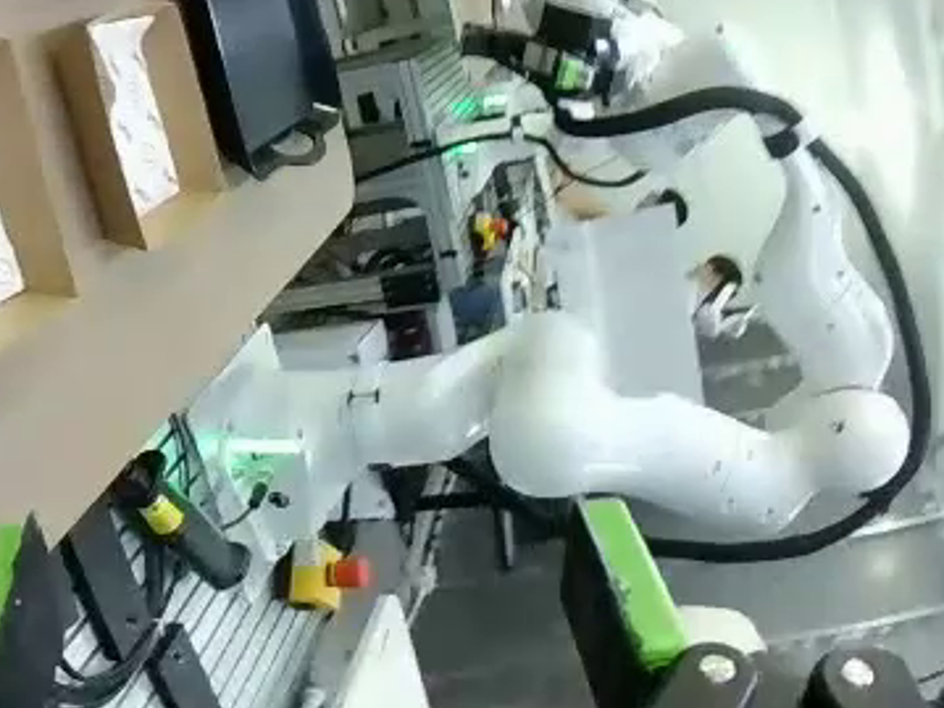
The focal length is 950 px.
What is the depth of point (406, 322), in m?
2.648
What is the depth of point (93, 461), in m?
0.525
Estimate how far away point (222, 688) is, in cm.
88.2
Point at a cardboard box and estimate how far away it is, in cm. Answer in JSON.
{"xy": [82, 56], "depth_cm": 54.9}
